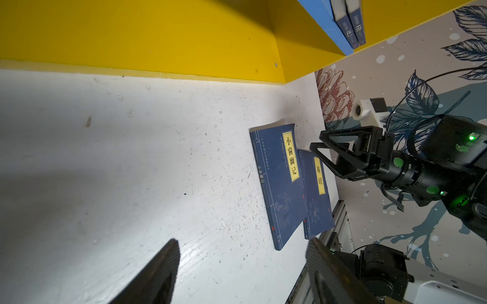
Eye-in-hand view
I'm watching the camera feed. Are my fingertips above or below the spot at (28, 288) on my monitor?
Above.
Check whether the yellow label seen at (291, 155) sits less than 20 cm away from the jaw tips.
No.
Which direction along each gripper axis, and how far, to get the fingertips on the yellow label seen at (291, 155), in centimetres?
10.4 right / 8.1 down / 24.3 forward
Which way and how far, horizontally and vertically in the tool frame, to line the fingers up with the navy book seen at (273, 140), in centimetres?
5.8 right / 3.9 down
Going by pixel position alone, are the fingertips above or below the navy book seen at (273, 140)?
Below.
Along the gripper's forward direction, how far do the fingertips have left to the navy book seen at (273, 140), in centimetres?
21.7
